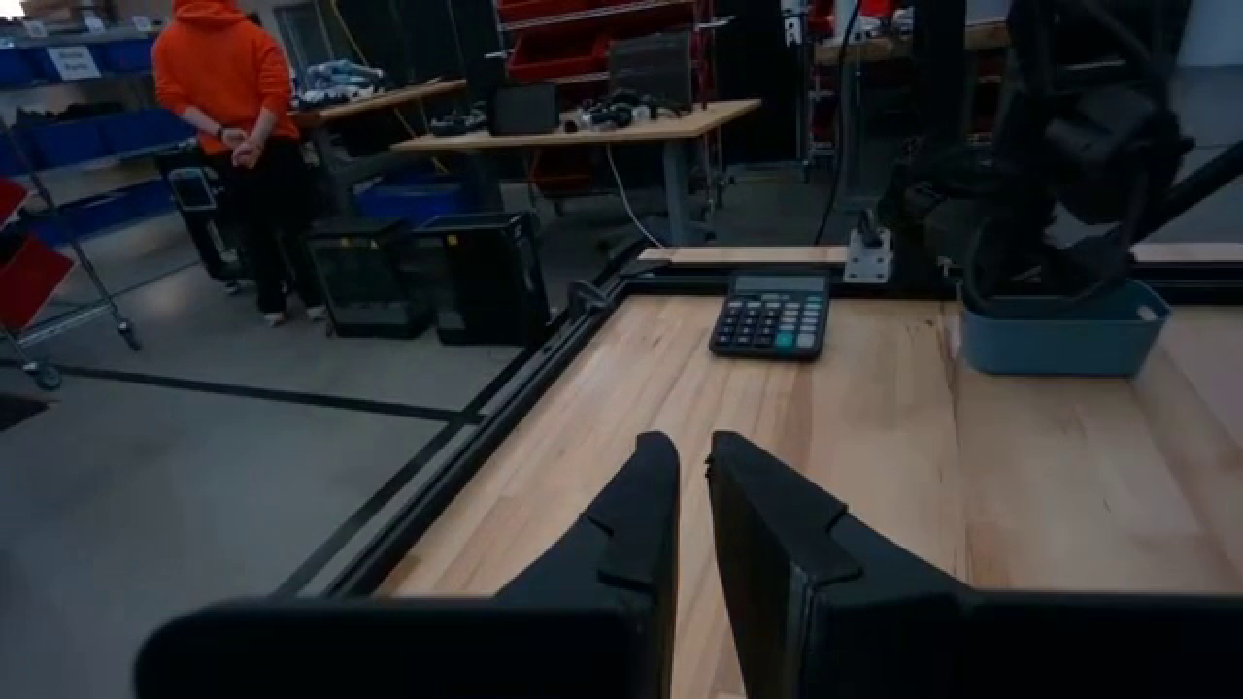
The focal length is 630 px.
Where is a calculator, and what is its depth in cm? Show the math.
Pixel: (773, 311)
Edges: (720, 312), (825, 316)
Apparent size = sqrt((825 - 720)**2 + (316 - 312)**2) = 105 px
Physical size ~ 11.5 cm
Depth = focal length * physical size / apparent size = 630 * 11.5 / 105 = 69.0 cm
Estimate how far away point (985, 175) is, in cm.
50.5
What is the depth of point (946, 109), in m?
0.63
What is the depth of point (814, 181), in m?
3.67
